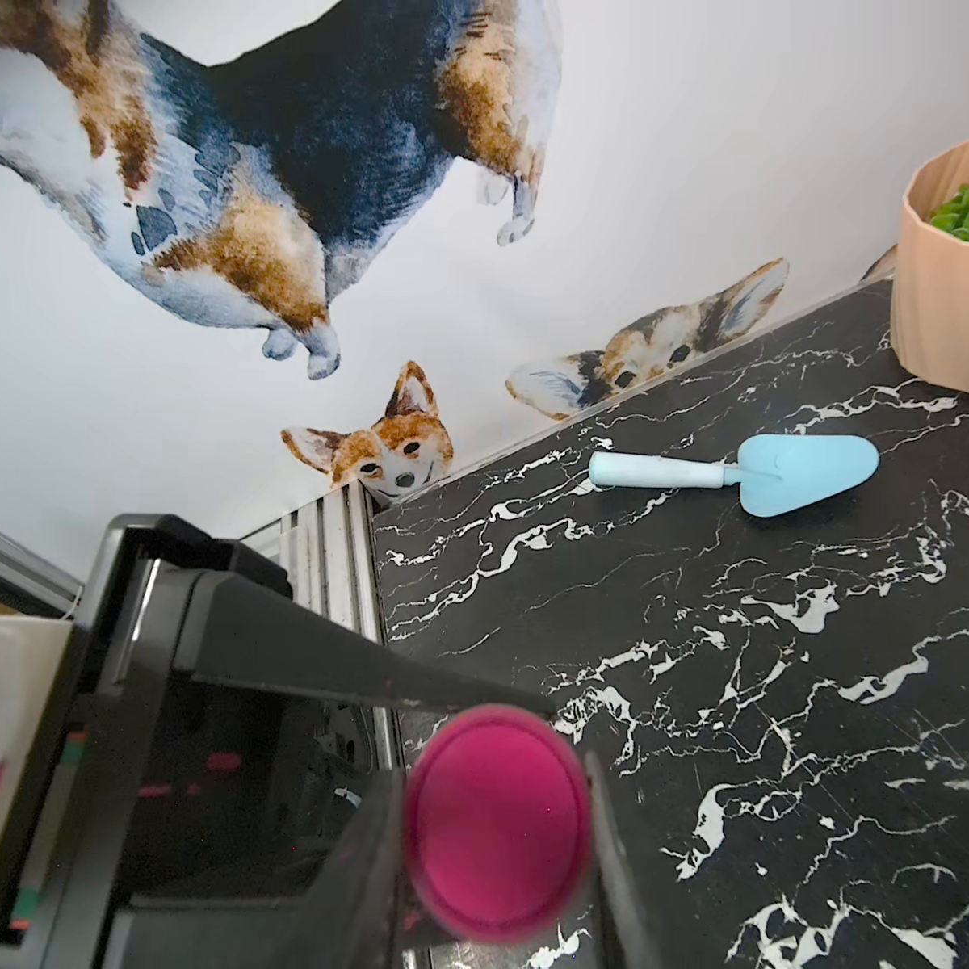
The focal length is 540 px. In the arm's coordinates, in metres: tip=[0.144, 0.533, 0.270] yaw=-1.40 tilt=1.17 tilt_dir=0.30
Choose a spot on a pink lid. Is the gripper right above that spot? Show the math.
Pink lid: pixel (497, 817)
Going straight down, the gripper lands at: (505, 800)
Gap right in the picture ≈ -0.001 m
Gap up in the picture ≈ -0.003 m
Picture right, in the arm's axes = (cos(yaw), sin(yaw)) = (cos(-1.40), sin(-1.40)) = (0.170, -0.985)
Picture up, in the arm's axes = (-sin(yaw), cos(yaw)) = (0.985, 0.170)
Move = gap right × picture right + gap up × picture up = -0.001 × (0.170, -0.985) + (-0.003) × (0.985, 0.170) = (-0.003, 0.000) m
Target = tip + move = (0.144, 0.533) + (-0.003, 0.000) = (0.141, 0.533) m
Distance to move = √((-0.003)² + 0.000²) = 0.003 m
Lined up (within 0.02 m)? 0.003 < 0.02, so yes
